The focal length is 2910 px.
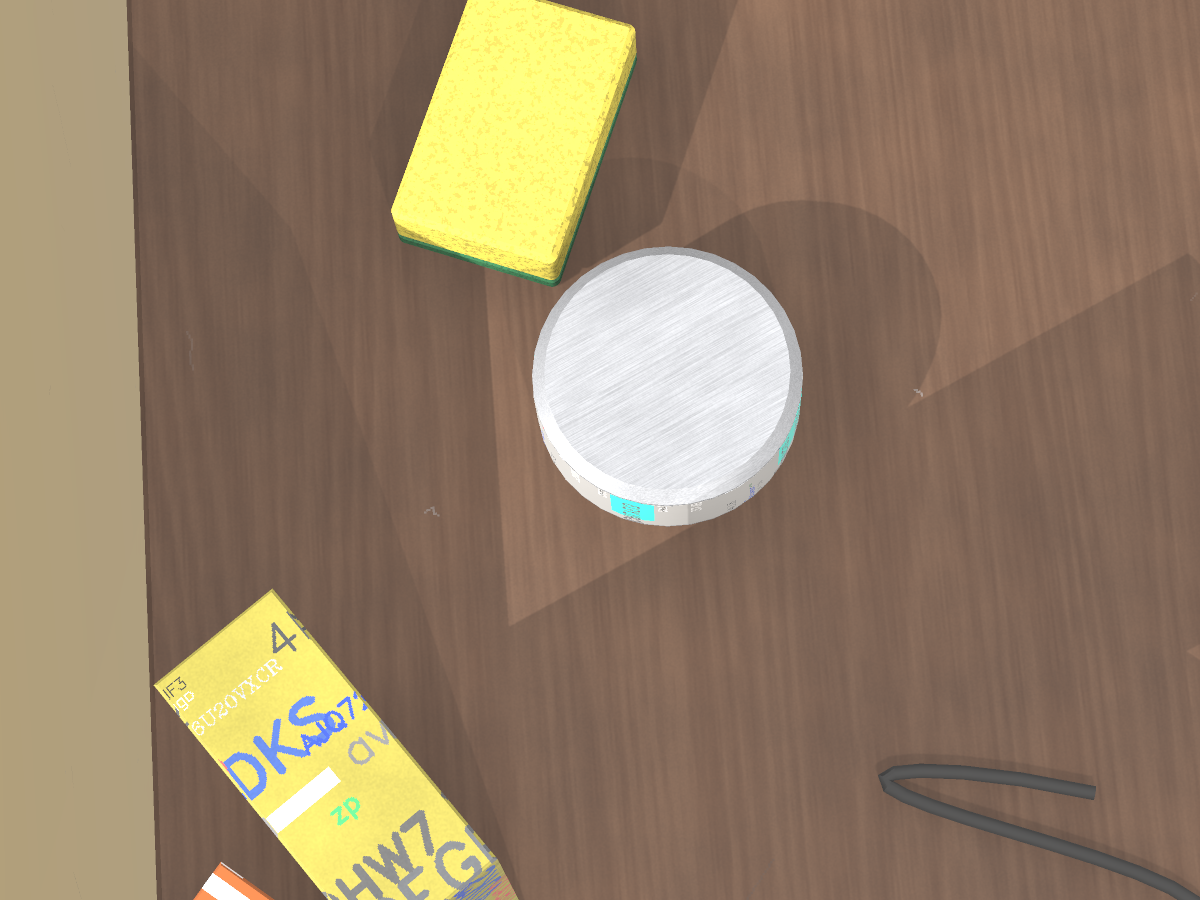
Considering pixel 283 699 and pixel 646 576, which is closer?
pixel 283 699

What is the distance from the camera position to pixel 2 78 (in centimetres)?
128.3

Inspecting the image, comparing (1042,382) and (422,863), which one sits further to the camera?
(1042,382)

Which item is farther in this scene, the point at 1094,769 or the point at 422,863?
the point at 1094,769

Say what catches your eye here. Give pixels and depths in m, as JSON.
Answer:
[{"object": "can", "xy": [667, 385], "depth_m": 0.910}]

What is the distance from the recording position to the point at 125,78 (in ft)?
5.285

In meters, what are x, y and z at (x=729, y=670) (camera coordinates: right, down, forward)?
(0.041, 0.070, 0.921)

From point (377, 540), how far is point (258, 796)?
21.0 cm

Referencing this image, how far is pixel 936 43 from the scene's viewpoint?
3.199ft

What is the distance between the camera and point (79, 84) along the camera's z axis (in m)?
1.469

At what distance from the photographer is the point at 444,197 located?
3.077 feet

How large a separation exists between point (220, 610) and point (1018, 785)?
0.258m

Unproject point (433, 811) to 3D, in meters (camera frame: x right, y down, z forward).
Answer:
(-0.042, 0.091, 0.732)

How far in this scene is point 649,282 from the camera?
3.015 feet

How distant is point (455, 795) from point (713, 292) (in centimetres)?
17.8

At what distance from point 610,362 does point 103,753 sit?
0.561m

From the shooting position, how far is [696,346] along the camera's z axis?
2.995 ft

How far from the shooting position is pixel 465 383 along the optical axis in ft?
3.113
